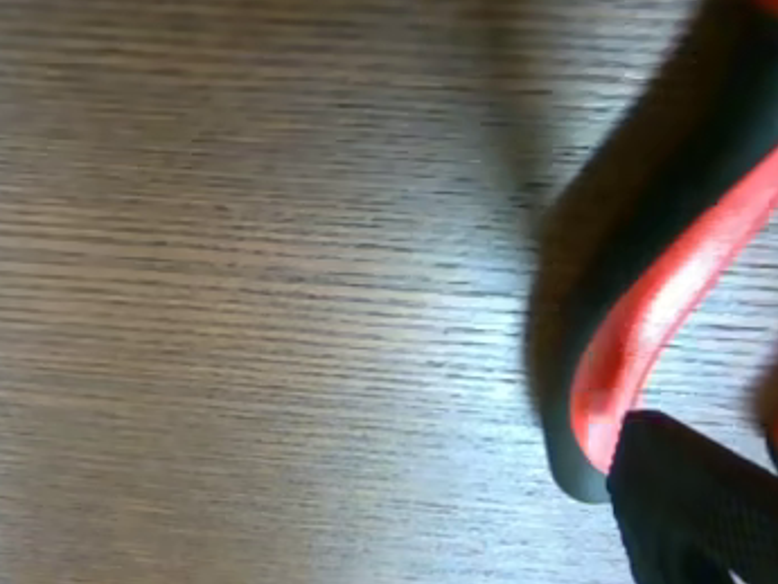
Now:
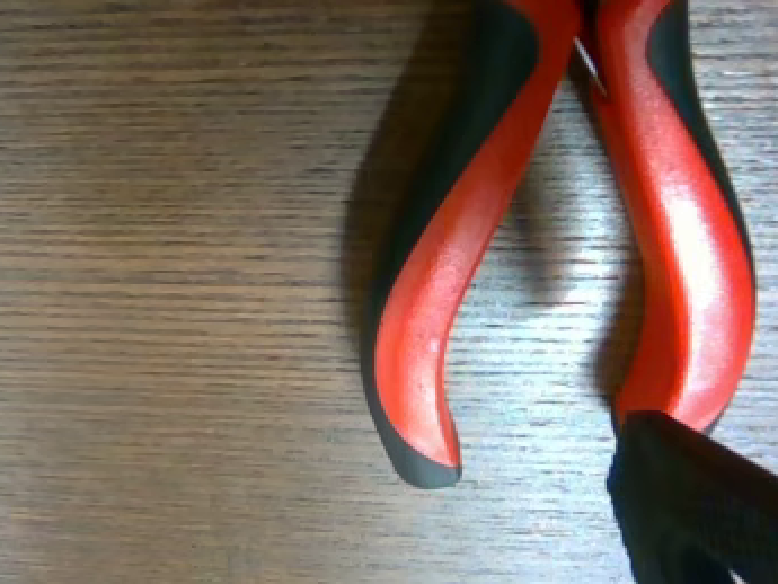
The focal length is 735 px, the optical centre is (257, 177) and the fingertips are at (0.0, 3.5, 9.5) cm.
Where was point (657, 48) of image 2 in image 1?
out of view
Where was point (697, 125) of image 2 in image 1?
out of view
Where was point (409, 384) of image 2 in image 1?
[605, 399]
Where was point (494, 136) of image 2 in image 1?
[768, 164]
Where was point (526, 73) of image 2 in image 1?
out of view
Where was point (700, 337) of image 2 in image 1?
out of view
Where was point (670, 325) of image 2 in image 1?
out of view
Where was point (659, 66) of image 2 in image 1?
out of view
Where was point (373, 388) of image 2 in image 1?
[557, 402]
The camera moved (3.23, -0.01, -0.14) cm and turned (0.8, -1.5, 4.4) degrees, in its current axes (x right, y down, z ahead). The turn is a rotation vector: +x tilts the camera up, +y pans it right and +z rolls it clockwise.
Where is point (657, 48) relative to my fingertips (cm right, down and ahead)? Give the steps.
Same point in image 1: out of view, so can't triangulate
Estimated depth ≈ 7.6 cm
Right of the camera = (x − centre x) × depth ÷ focal length = (657 − 257) × 7.6 ÷ 735 = 4.1 cm
Down from the camera = (y − centre y) × depth ÷ focal length = (48 − 177) × 7.6 ÷ 735 = -1.3 cm
From the fingertips = (right, down, depth) − fingertips = (4.1, -1.3, 7.6) − (0.0, 3.5, 9.5) = (4.1, -4.8, -1.9) cm
Between the fingers? no
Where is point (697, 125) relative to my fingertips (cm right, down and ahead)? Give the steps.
Same point in image 1: out of view, so can't triangulate
Estimated depth ≈ 8.1 cm
Right of the camera = (x − centre x) × depth ÷ focal length = (697 − 257) × 8.1 ÷ 735 = 4.8 cm
Down from the camera = (y − centre y) × depth ÷ focal length = (125 − 177) × 8.1 ÷ 735 = -0.6 cm
From the fingertips = (right, down, depth) − fingertips = (4.8, -0.6, 8.1) − (0.0, 3.5, 9.5) = (4.8, -4.1, -1.4) cm
Between the fingers? no
